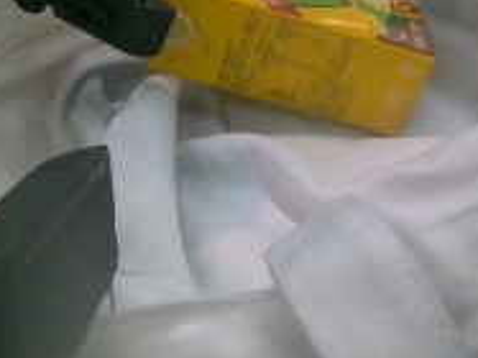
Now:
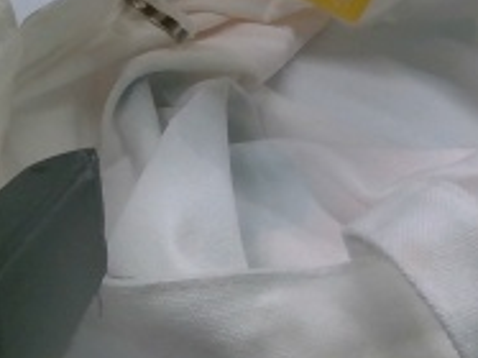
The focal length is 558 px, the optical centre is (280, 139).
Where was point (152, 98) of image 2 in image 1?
[103, 93]
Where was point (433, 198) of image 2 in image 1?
[342, 224]
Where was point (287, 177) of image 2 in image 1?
[241, 176]
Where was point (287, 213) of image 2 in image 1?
[240, 215]
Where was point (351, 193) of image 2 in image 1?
[304, 193]
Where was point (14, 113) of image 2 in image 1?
out of view
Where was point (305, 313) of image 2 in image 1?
[214, 348]
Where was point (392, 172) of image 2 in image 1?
[352, 167]
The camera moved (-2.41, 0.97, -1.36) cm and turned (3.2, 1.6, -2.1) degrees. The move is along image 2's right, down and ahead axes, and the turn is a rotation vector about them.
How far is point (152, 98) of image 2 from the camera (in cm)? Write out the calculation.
Same point in image 1: (103, 93)
Lens distortion: small
Corrected for the turn = (103, 93) rotated by (-3.2, -1.6, 2.1) degrees = (88, 117)
Parallax in x = 88 − 152 = -64 px
Pixels from centre = 88 − 280 = -192 px
Depth = (focal length × move right − pixels from centre × move ahead) ÷ parallax = (558 × (-2.41) − (-192) × (-1.36)) ÷ (-64) = (-1344.78 − 261.12) ÷ (-64) = -1605.9 ÷ (-64) = 25.1 cm
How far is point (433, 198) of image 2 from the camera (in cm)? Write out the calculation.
Same point in image 1: (342, 224)
Lens distortion: small
Corrected for the turn = (342, 224) rotated by (-3.2, -1.6, 2.1) degrees = (323, 258)
Parallax in x = 323 − 433 = -110 px
Pixels from centre = 323 − 280 = 43 px
Depth = (focal length × move right − pixels from centre × move ahead) ÷ parallax = (558 × (-2.41) − 43 × (-1.36)) ÷ (-110) = (-1344.78 − (-58.48)) ÷ (-110) = -1286.3 ÷ (-110) = 11.7 cm
